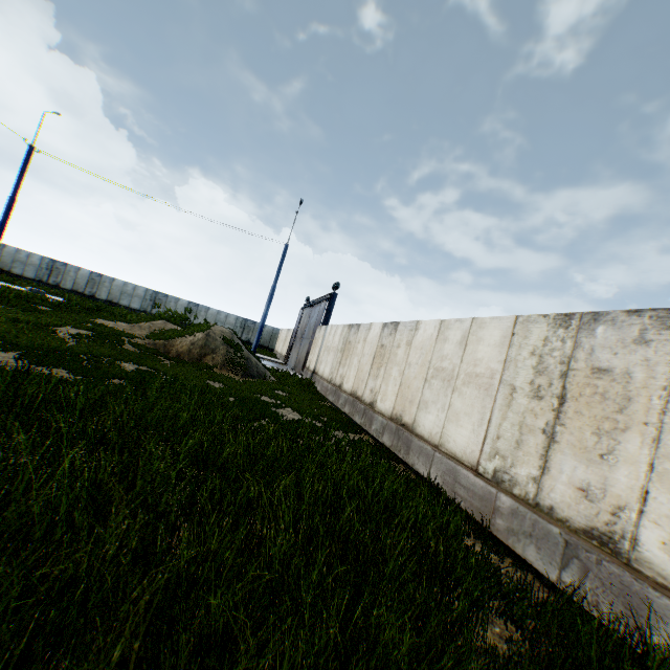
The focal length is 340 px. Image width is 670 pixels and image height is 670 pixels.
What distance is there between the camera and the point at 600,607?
3717 millimetres

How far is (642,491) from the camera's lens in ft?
12.2

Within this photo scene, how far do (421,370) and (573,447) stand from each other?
435 cm

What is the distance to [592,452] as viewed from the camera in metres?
4.30

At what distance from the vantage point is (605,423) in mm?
4258

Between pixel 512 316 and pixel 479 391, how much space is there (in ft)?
5.05

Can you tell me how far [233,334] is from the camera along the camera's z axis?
16.8m

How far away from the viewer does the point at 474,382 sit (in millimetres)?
6723

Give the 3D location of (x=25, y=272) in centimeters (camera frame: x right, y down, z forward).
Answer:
(-3448, -694, 3734)

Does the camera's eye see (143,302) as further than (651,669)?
Yes

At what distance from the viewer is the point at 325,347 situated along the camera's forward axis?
1908cm

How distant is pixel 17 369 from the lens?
249 inches

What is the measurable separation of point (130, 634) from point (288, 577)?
51.3 inches

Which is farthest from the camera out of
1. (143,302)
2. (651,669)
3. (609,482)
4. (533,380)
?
(143,302)

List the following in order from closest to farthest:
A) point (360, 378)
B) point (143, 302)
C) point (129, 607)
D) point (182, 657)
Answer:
point (182, 657) → point (129, 607) → point (360, 378) → point (143, 302)

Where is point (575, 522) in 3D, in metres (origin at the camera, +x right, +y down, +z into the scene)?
(3.04, 2.38, 4.24)

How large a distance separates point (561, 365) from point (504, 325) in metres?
1.54

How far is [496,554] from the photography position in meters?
4.89

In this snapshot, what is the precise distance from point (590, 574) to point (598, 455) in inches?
52.9

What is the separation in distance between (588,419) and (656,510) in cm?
118

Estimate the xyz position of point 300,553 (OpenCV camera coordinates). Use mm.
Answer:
(-300, 1923, 2951)

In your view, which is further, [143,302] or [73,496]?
[143,302]

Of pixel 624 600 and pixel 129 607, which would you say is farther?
pixel 624 600
